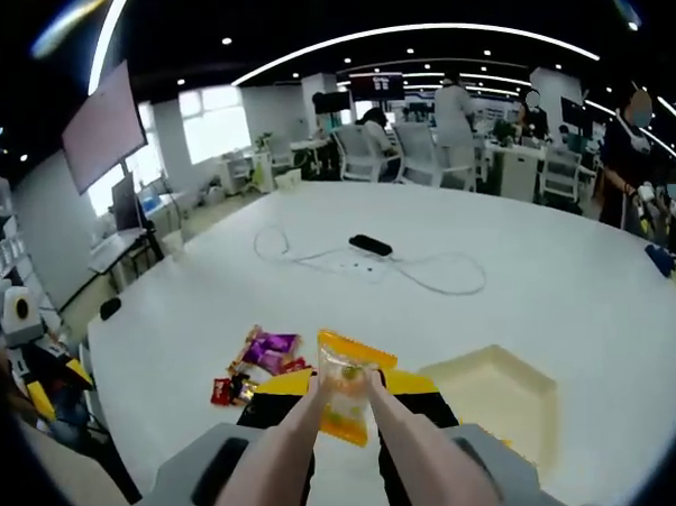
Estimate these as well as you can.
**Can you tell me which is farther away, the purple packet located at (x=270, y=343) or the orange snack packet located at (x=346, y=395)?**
the purple packet

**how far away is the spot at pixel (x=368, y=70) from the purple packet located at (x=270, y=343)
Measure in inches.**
~263.0 inches

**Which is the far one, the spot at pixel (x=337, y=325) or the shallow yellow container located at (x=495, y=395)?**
the spot at pixel (x=337, y=325)

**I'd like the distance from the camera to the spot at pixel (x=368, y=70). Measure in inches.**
~188.8 inches

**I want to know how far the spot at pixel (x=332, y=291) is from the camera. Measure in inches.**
~17.4 inches

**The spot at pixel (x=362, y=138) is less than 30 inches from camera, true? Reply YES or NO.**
NO

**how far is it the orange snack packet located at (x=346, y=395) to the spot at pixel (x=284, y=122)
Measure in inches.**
~256.1 inches

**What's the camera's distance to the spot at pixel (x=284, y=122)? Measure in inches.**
~213.9 inches

